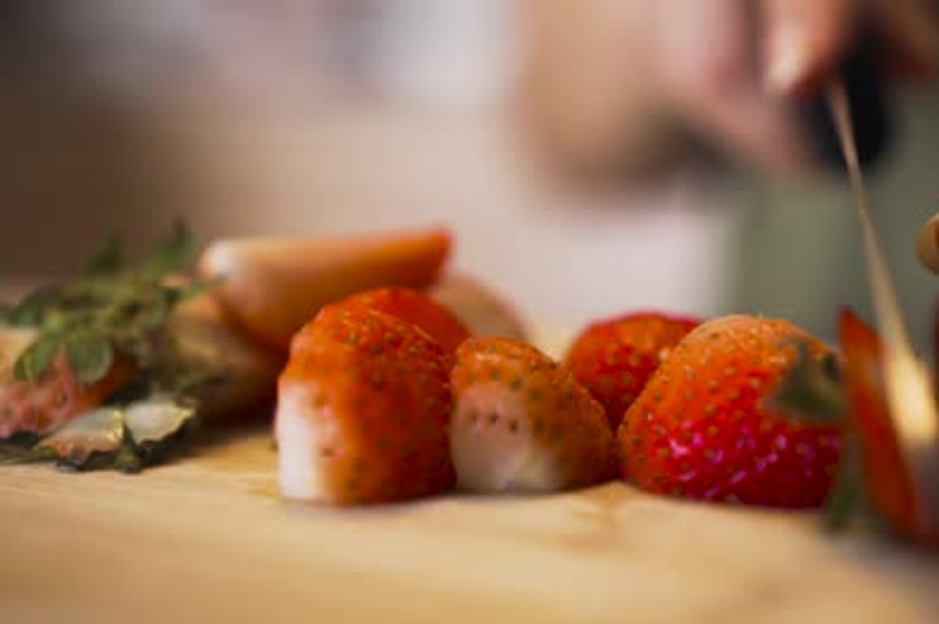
- With the gripper opened to 2 cm, will the whole red strawberry at x=730, y=420 fit between the fingers?
- no
- The strawberry half at x=875, y=429 — real length? Roughly is fine.
- around 3 cm
